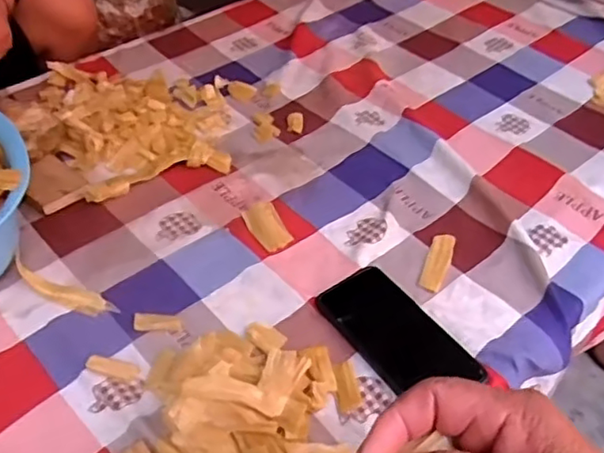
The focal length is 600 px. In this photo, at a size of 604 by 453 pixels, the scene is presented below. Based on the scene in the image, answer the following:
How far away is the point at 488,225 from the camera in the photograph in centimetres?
66.3

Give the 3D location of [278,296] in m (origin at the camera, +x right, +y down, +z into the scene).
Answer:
(-0.024, 0.070, 0.606)

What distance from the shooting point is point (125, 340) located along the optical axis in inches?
22.37

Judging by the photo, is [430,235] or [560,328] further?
[430,235]

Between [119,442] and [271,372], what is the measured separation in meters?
0.136

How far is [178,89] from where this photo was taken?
2.767 feet

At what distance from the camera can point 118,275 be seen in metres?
0.628

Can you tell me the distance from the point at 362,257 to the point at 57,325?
30.9 cm

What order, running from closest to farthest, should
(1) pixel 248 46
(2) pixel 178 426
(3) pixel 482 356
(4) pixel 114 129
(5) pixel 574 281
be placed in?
(2) pixel 178 426
(3) pixel 482 356
(5) pixel 574 281
(4) pixel 114 129
(1) pixel 248 46

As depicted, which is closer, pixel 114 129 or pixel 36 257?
pixel 36 257

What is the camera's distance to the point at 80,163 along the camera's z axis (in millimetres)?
736

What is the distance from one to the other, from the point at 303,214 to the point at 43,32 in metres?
0.575

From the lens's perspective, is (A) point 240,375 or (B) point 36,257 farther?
(B) point 36,257

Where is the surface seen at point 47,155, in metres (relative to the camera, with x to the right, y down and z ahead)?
(-0.305, -0.085, 0.731)

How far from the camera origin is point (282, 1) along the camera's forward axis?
104.5cm

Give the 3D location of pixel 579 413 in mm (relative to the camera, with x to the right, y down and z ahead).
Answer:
(409, 275, 879)

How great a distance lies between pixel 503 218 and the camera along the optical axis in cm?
66.1

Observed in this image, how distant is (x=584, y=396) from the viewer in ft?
2.918

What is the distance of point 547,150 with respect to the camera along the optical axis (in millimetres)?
736

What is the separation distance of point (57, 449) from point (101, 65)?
592 millimetres

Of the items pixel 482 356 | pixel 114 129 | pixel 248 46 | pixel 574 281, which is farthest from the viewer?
pixel 248 46

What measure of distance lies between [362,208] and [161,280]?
234 millimetres

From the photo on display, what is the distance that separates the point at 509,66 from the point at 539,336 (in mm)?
470
